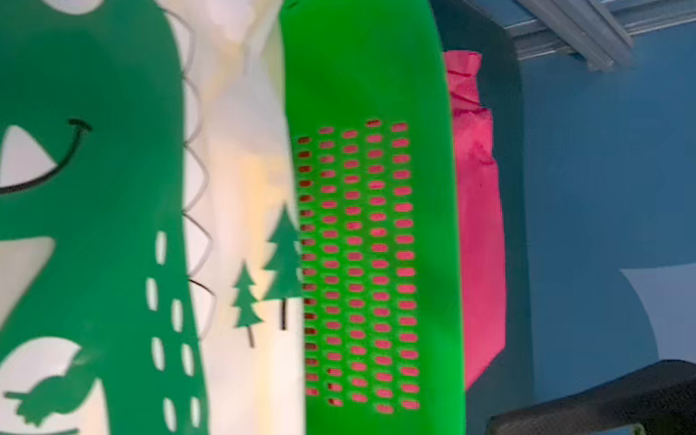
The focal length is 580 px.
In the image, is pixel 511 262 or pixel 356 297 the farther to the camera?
pixel 511 262

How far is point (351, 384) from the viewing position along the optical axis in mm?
300

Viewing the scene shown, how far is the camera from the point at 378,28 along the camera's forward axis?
0.268 m

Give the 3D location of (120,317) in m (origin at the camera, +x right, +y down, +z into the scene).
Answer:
(-0.062, 0.026, 0.151)

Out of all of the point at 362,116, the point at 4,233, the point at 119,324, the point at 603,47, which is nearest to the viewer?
the point at 4,233

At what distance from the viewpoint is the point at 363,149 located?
0.295m

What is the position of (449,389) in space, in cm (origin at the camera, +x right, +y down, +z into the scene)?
(4.0, 7.0, 28.9)

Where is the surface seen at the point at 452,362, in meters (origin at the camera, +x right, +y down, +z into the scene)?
(0.041, 0.059, 0.290)

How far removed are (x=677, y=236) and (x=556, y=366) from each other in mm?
174

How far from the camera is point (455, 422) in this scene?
0.290 m

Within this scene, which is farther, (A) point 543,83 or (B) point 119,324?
(A) point 543,83

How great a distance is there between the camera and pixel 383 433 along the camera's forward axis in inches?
11.53

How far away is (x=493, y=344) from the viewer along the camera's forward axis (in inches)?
20.42

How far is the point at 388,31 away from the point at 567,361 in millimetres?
563

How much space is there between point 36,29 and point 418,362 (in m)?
0.219

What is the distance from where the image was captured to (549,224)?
0.750 m

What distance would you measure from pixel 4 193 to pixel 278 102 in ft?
0.375

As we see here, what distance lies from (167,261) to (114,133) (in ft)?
0.128

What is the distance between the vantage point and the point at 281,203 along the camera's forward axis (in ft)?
0.709

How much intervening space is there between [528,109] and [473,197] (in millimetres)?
300

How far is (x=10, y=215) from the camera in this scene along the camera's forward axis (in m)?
0.125

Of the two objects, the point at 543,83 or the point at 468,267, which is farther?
the point at 543,83

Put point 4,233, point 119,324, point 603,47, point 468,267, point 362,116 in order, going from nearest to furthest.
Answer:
1. point 4,233
2. point 119,324
3. point 362,116
4. point 468,267
5. point 603,47
